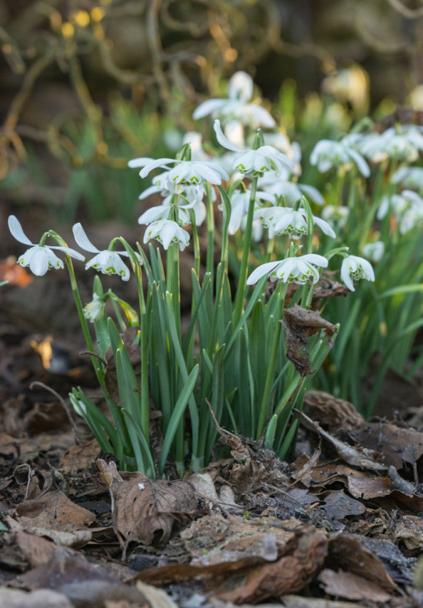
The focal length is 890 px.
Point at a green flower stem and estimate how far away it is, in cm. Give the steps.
Position in the image: (271, 363)
Opposite edges: (258, 440), (284, 283)
Size in the image = √((284 - 258)² + (440 - 283)²) = 159 px
Real size ≈ 7.2 cm
Depth = focal length · real size / size in the image = 890 · 7.2 / 159 = 40.3 cm
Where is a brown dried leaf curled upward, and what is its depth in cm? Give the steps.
Position in the image: (301, 334)
Opposite edges: (301, 374), (305, 309)
Size in the image = √((305 - 301)² + (374 - 309)²) = 65 px
Real size ≈ 2.8 cm
Depth = focal length · real size / size in the image = 890 · 2.8 / 65 = 38.3 cm
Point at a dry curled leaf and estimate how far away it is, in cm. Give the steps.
Position in the image: (146, 505)
Opposite edges: (101, 476), (186, 518)
Size in the image = √((186 - 101)² + (518 - 476)²) = 95 px
Real size ≈ 3.9 cm
Depth = focal length · real size / size in the image = 890 · 3.9 / 95 = 36.5 cm
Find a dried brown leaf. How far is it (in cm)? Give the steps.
Position in the image: (282, 572)
Opposite edges: (226, 601), (327, 546)
Size in the image = √((327 - 226)² + (601 - 546)²) = 115 px
Real size ≈ 4.2 cm
Depth = focal length · real size / size in the image = 890 · 4.2 / 115 = 32.5 cm
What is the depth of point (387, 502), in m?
0.40
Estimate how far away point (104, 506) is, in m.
0.40
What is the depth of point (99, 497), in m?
0.41
